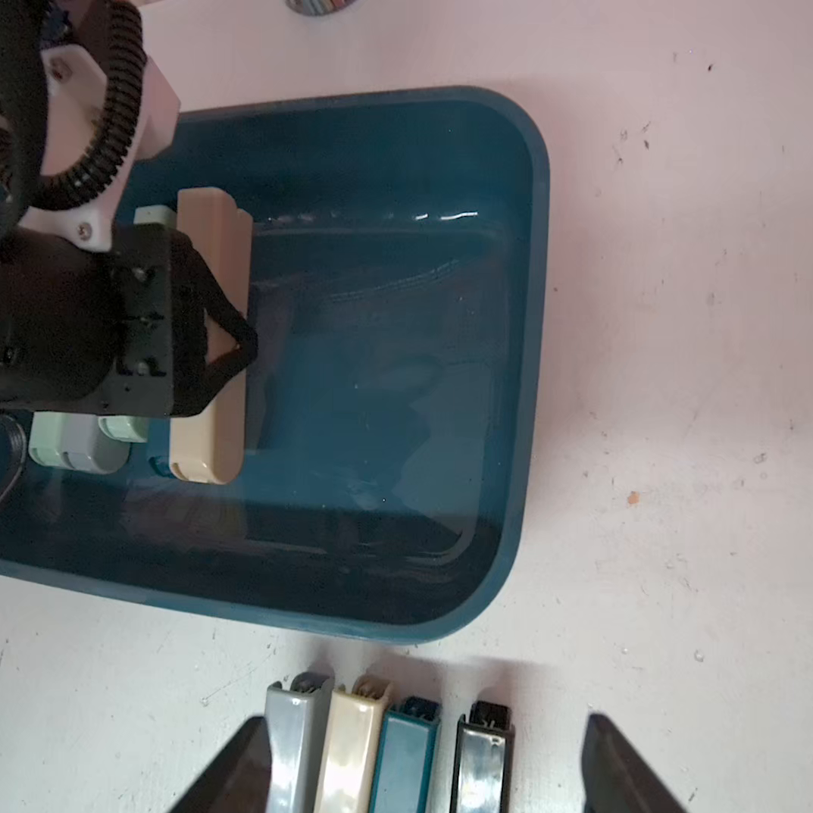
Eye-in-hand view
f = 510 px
Question: Which side border of the image, left or right, has more space between it and the dark teal storage box near (531, 315)?
Answer: left

Question: Could a small rightward step, from the camera's view, help line the gripper up with the beige pruning pliers near (209, 440)?
Answer: no

